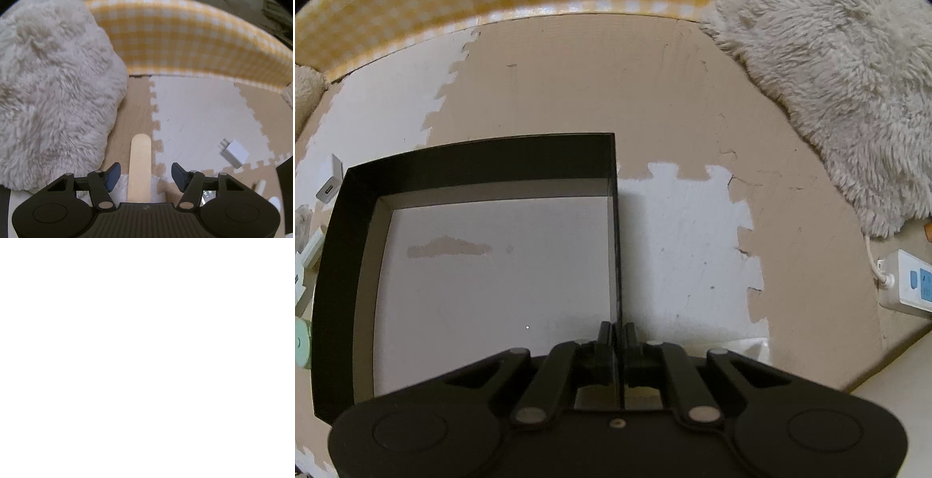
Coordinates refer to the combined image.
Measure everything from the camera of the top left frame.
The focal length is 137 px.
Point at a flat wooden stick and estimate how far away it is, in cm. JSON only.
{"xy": [140, 161], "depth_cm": 21.4}
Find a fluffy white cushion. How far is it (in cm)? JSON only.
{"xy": [51, 91], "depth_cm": 11.7}
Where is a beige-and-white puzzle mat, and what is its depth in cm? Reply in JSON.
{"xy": [192, 110], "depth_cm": 29.8}
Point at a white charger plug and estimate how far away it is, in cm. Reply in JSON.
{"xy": [235, 154], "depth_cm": 20.7}
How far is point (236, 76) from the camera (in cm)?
36.6
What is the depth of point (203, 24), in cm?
21.9
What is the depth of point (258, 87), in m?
0.38
